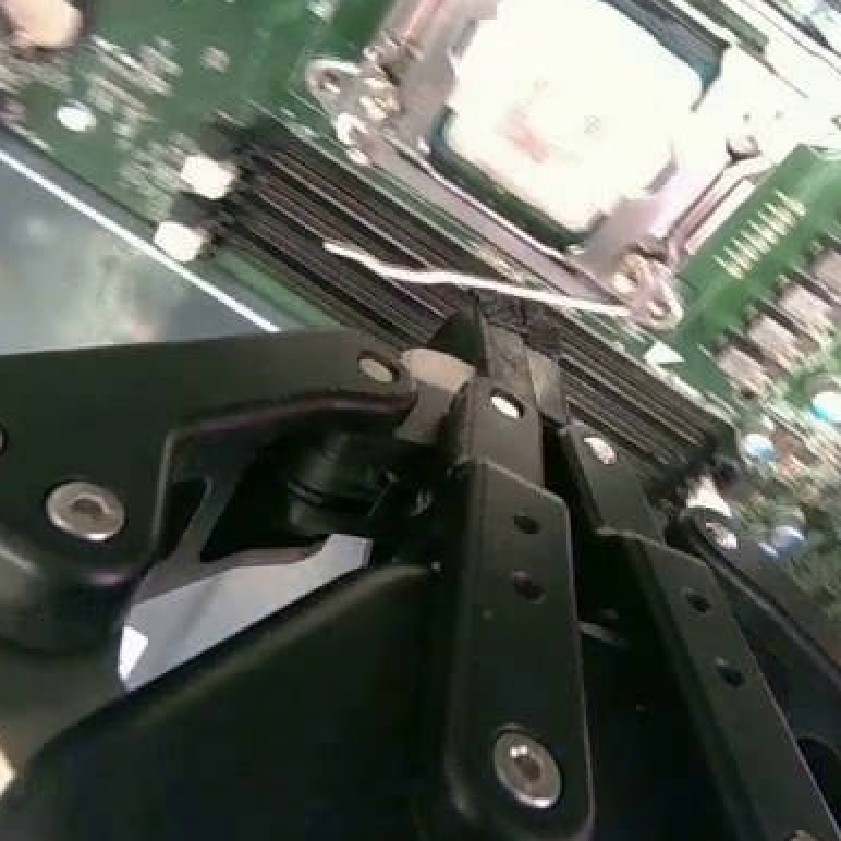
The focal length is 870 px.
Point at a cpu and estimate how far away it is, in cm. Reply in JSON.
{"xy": [576, 88], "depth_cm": 17.5}
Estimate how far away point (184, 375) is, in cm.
9.0
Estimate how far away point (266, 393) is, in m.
0.094
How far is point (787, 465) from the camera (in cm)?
22.4
